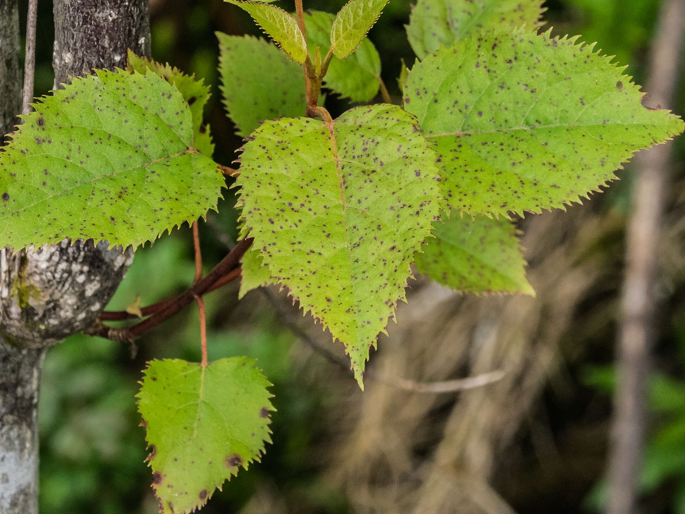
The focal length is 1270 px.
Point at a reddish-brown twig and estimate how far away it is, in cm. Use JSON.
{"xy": [172, 302], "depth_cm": 45.4}
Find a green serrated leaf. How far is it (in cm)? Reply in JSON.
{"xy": [528, 120], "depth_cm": 40.4}
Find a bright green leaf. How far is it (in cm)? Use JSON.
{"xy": [96, 168], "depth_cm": 39.4}
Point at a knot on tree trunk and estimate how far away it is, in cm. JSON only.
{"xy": [54, 288], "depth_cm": 43.5}
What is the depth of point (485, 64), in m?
0.408
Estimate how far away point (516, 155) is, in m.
0.401
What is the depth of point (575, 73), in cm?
40.0
